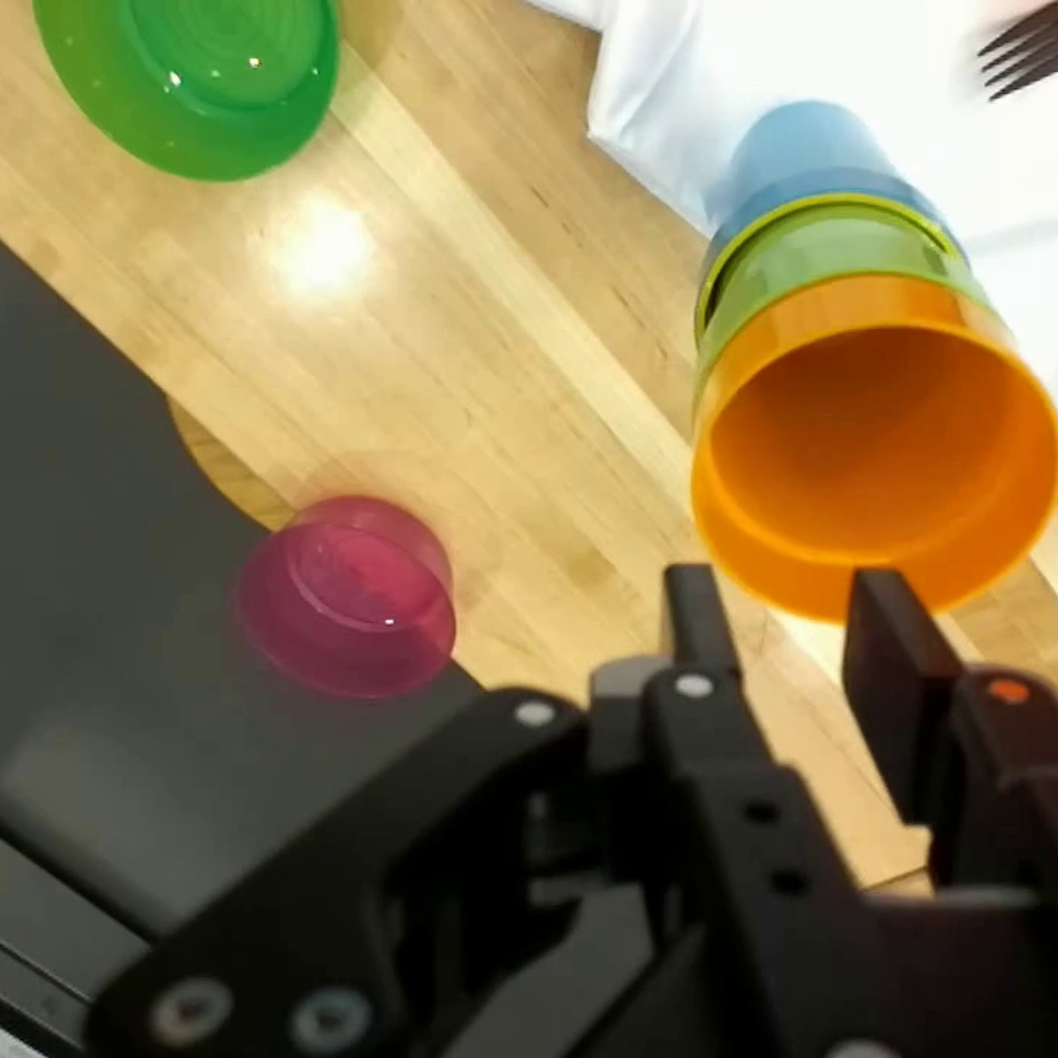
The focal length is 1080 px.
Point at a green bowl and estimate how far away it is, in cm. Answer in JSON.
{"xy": [194, 75], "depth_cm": 45.9}
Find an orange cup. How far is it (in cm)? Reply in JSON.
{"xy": [880, 450], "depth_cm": 33.2}
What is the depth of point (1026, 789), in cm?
10.3
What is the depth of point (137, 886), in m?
2.380
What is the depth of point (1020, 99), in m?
0.436
